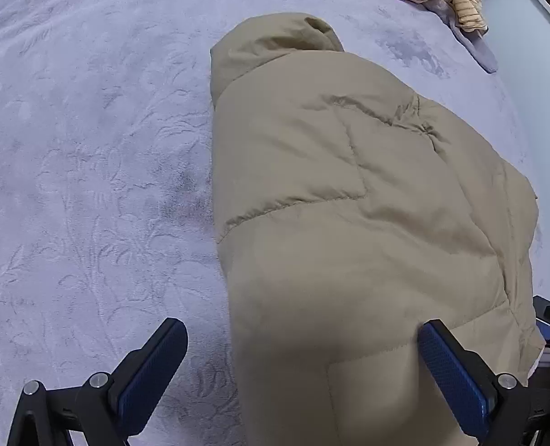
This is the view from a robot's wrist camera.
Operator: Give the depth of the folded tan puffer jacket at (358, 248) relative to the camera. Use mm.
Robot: 116 millimetres
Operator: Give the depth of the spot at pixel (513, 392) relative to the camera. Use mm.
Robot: 45 millimetres
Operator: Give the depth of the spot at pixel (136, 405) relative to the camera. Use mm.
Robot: 63 millimetres
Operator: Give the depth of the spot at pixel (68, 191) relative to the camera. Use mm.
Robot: 191 millimetres
